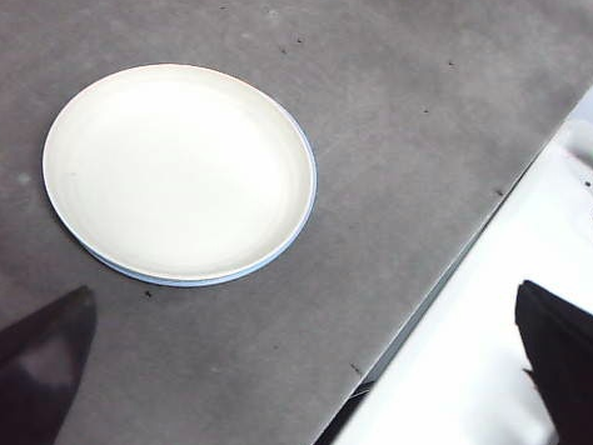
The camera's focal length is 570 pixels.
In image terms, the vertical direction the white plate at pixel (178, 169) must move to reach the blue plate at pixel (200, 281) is down.
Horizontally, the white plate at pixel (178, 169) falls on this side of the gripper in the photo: left
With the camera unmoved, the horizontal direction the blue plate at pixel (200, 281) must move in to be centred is right.
